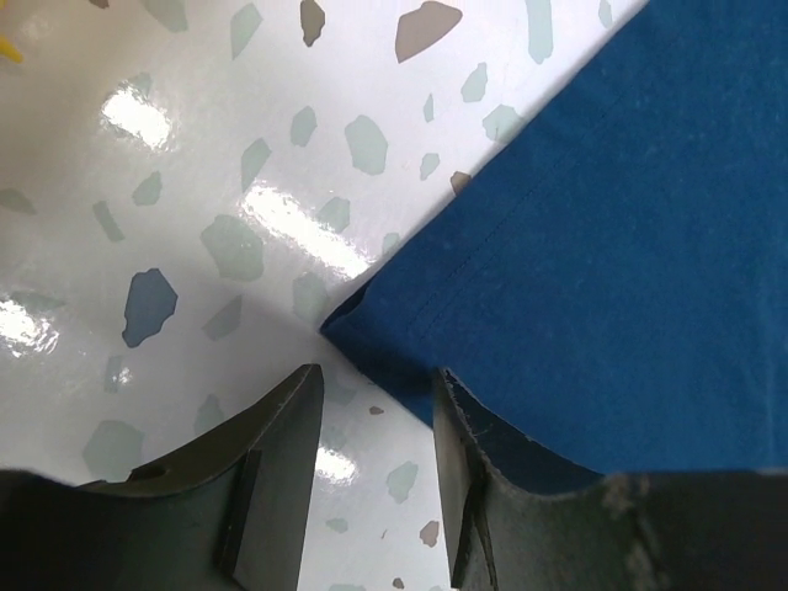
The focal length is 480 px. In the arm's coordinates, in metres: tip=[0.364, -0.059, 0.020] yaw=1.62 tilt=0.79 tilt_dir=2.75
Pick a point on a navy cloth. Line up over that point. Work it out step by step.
Navy cloth: at (600, 283)
Going straight down, the gripper lands at: (364, 370)
Error right in the picture: about 0.100 m
Error up in the picture: about 0.025 m
Picture right, in the arm's axes = (cos(yaw), sin(yaw)) = (cos(1.62), sin(1.62)) = (-0.049, 0.999)
Picture up, in the arm's axes = (-sin(yaw), cos(yaw)) = (-0.999, -0.049)
Move = error right * picture right + error up * picture up = 0.100 * (-0.049, 0.999) + 0.025 * (-0.999, -0.049) = (-0.030, 0.099) m
Target = tip + move = (0.364, -0.059) + (-0.030, 0.099) = (0.334, 0.040) m
Distance to move = sqrt((-0.030)^2 + 0.099^2) = 0.103 m
Lined up to begin with (within 0.02 m)? 0.103 >= 0.02, so no
